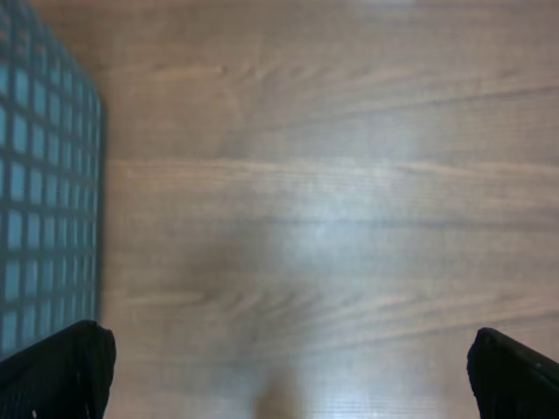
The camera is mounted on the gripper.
[request] How far forward, along the gripper's axis, is the grey lattice basket at [8, 198] from the tips of the jaws? In meters, please.
[reply] 0.174
[request] how much left or right till im lined up with the grey lattice basket at [8, 198]
In meters, please. Count right as positive.
[reply] -0.200
